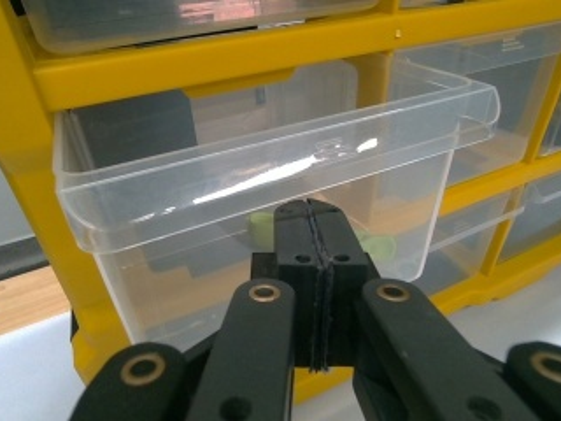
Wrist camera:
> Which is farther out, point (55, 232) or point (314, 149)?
point (55, 232)
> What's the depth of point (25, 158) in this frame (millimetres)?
101 mm
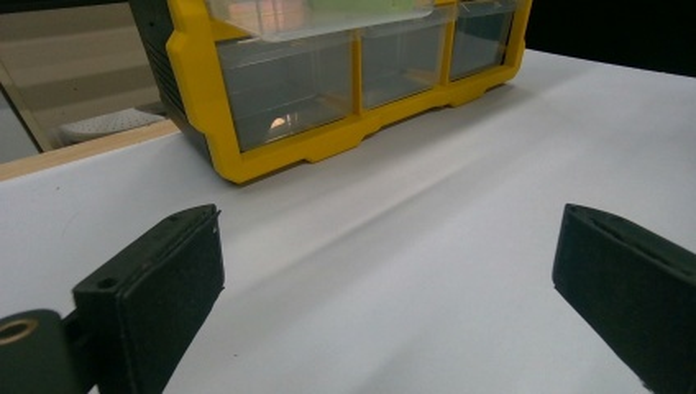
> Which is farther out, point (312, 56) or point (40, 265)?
point (312, 56)
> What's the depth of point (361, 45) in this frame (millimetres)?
296 mm
